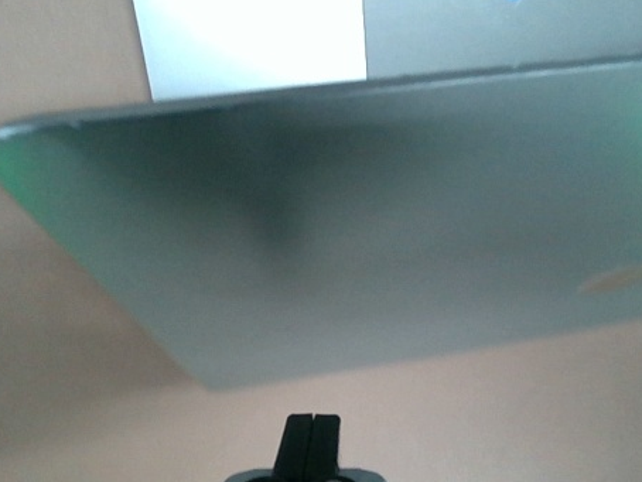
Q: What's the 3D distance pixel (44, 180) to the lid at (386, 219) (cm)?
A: Looks like 12.6cm.
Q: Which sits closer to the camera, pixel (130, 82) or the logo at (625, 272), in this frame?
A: Going with pixel (130, 82).
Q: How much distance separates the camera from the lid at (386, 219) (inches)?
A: I'd estimate 8.6in.
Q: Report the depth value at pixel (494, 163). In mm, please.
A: Estimated at 213mm.
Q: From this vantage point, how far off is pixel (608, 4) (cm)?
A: Around 22.5cm.
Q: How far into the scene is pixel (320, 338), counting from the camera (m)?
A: Estimated at 0.257m.
